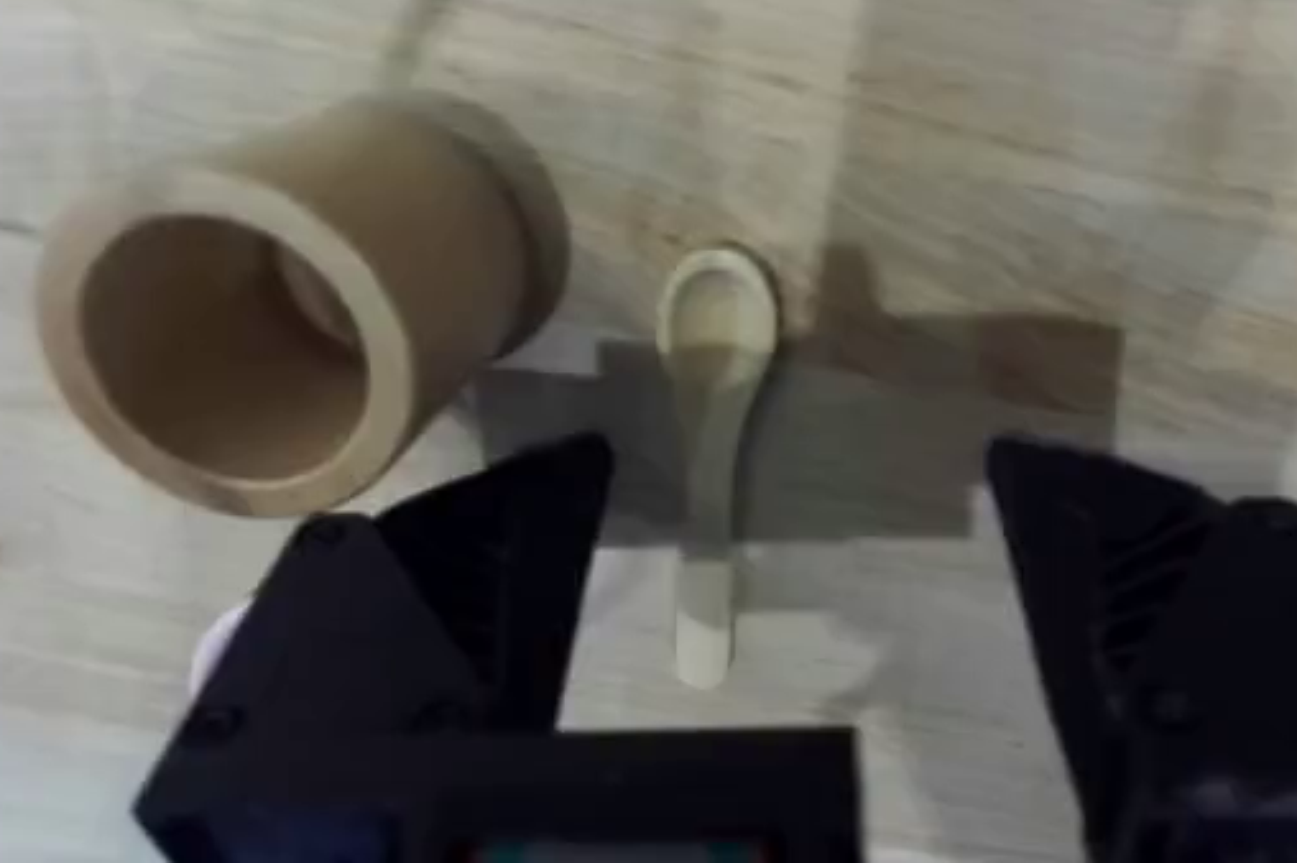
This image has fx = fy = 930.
Could you tell me the width of the cup located at (266, 302)? No need to be exact. Write numbers in words. Six centimetres
